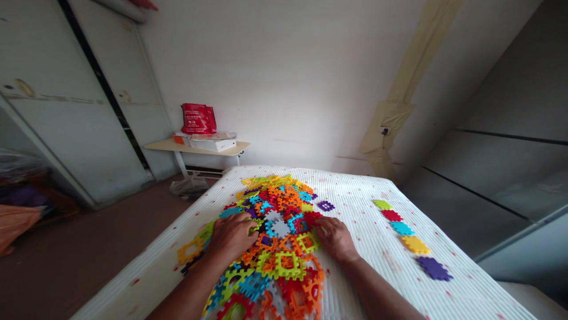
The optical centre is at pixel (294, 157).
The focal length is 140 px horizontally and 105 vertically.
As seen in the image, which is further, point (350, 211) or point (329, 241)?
point (350, 211)

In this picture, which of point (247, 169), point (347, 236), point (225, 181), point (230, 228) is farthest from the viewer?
point (247, 169)

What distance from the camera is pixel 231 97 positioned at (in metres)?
1.21

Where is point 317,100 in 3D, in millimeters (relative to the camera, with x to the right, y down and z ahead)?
(180, -595, 1093)

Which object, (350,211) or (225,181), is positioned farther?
(225,181)

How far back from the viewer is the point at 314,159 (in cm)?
141.3

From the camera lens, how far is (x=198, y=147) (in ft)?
3.81

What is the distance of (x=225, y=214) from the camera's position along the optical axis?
0.41 m

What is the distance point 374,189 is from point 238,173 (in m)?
0.66

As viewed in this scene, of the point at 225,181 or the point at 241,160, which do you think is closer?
the point at 225,181

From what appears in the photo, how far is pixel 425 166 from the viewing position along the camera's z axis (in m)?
0.99

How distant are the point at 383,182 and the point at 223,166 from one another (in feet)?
5.42

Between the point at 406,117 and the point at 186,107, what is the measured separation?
186.7 centimetres

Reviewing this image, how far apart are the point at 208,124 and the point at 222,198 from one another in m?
1.13

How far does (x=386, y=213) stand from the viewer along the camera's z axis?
507mm

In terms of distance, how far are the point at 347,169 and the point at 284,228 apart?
1.27 m

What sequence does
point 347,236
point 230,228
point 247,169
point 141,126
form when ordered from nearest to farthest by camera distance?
point 230,228 → point 347,236 → point 247,169 → point 141,126

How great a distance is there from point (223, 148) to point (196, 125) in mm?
386

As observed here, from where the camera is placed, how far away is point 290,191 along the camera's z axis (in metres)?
0.52

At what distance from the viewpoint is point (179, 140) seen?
1.29 meters

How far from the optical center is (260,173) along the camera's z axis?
0.71 metres

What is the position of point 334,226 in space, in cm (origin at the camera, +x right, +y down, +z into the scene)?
(9.8, 22.4, 34.3)

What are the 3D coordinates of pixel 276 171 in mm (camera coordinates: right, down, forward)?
(-95, 96, 731)
